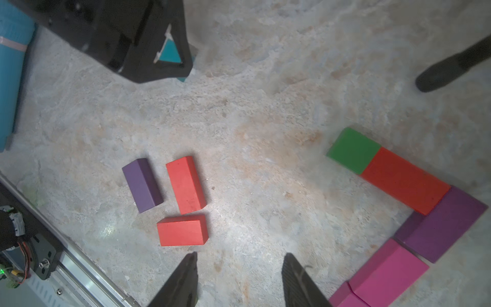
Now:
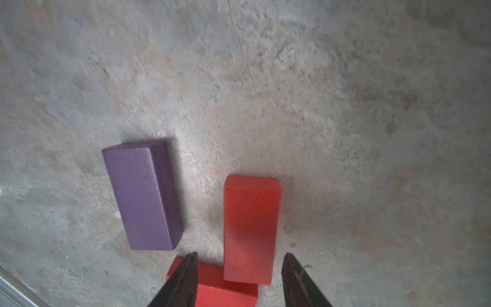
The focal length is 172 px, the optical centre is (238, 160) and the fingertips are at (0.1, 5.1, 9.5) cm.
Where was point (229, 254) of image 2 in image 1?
[179, 199]
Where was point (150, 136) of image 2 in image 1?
[139, 158]
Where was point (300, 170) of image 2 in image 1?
[199, 147]
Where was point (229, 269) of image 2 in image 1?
[181, 207]
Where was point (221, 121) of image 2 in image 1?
[163, 141]
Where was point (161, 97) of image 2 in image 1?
[140, 141]
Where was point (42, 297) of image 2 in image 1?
[108, 275]
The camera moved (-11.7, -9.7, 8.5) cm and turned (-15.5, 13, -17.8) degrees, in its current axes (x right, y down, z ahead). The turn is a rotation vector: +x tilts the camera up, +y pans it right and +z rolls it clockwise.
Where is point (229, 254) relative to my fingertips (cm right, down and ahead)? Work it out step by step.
In image 1: (179, 199)
Lens distortion: small
With the camera's turn undone = (179, 199) rotated by (15.5, -13, 17.8) degrees = (129, 126)
Parallax in y = 126 - 254 = -128 px
Pixels from centre = 126 - 160 = -34 px
Depth = (focal length · move down - pixels from centre · move ahead) / parallax = (172 · (-9.7) - (-34) · 8.5) / (-128) = (-1668.4 - (-289)) / (-128) = -1379.4 / (-128) = 10.8 cm
Right of the camera ≈ -0.6 cm
Down from the camera ≈ 5.5 cm
Offset = (right, down, depth) - fingertips = (-0.6, 5.5, 10.8) - (0.1, 5.1, 9.5) = (-0.7, 0.4, 1.3) cm
Would closing now pinch that exact spot? maybe
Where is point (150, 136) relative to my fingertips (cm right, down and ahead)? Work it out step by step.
In image 1: (139, 158)
Lens distortion: small
With the camera's turn undone = (139, 158) rotated by (15.5, -13, 17.8) degrees = (83, 59)
Parallax in y = 59 - 136 = -77 px
Pixels from centre = 59 - 160 = -101 px
Depth = (focal length · move down - pixels from centre · move ahead) / parallax = (172 · (-9.7) - (-101) · 8.5) / (-77) = (-1668.4 - (-858.5)) / (-77) = -809.9 / (-77) = 10.5 cm
Right of the camera = (x - centre x) · depth / focal length = (150 - 238) · 10.5 / 172 = -5.4 cm
Down from the camera = (y - centre y) · depth / focal length = (136 - 160) · 10.5 / 172 = -1.5 cm
Offset = (right, down, depth) - fingertips = (-5.4, -1.5, 10.5) - (0.1, 5.1, 9.5) = (-5.5, -6.6, 1.0) cm
Would closing now pinch that exact spot? no
